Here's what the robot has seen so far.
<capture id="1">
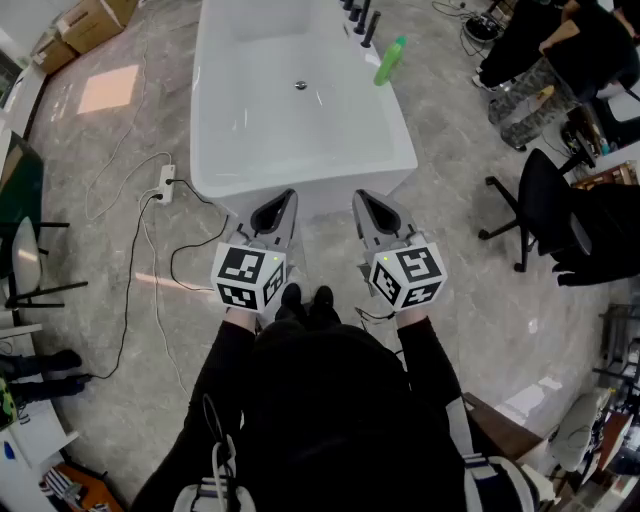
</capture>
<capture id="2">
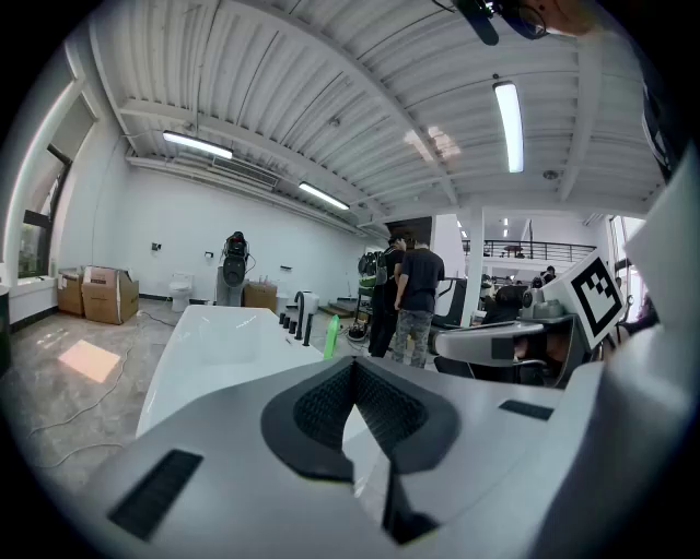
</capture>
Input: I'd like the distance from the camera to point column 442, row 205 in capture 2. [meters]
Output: 2.76 m
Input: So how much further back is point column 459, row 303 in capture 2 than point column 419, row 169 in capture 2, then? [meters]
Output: 0.61 m
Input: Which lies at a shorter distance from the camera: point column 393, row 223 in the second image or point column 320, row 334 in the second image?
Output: point column 320, row 334 in the second image
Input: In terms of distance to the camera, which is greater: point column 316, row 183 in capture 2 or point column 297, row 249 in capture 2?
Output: point column 297, row 249 in capture 2
